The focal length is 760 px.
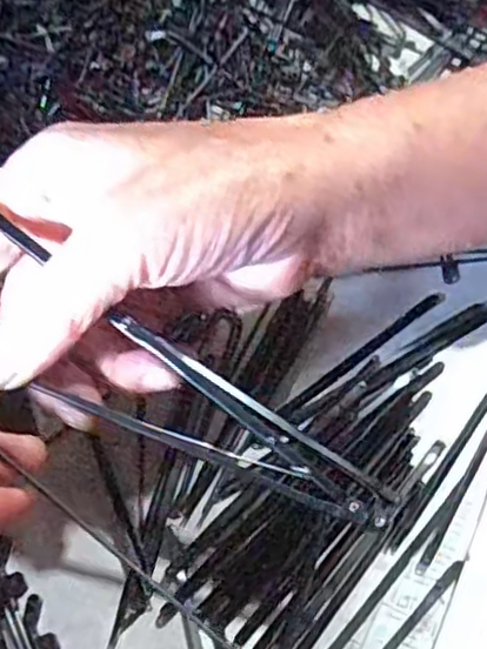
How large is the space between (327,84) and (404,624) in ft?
0.760

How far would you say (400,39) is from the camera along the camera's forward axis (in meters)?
0.367

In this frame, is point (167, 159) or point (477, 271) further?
point (477, 271)

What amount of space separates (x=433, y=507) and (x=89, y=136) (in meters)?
0.161

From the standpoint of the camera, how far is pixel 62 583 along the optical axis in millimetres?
259

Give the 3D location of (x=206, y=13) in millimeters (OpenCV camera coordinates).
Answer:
(-14, -126, 361)

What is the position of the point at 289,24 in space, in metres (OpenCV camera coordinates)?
(0.022, -0.125, 0.366)

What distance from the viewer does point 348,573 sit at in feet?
0.831

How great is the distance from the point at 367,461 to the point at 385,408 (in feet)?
0.072

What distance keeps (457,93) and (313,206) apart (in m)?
0.063

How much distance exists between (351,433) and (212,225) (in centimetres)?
10.0

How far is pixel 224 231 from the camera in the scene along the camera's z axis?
21.8 centimetres

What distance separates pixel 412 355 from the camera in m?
0.292

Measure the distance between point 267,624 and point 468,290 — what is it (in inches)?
6.03

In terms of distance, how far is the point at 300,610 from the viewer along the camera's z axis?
0.814 ft

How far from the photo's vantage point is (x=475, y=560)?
0.250m

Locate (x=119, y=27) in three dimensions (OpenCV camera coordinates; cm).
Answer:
(-5.0, -11.9, 36.0)

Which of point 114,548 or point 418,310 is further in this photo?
point 418,310

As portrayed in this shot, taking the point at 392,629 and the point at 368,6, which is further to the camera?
the point at 368,6

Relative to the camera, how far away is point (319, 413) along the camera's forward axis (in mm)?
280

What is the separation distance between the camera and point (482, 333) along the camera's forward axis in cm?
29.7

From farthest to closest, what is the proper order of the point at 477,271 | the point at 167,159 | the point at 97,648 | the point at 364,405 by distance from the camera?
the point at 477,271 > the point at 364,405 > the point at 97,648 > the point at 167,159

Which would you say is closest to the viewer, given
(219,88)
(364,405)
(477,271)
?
(364,405)
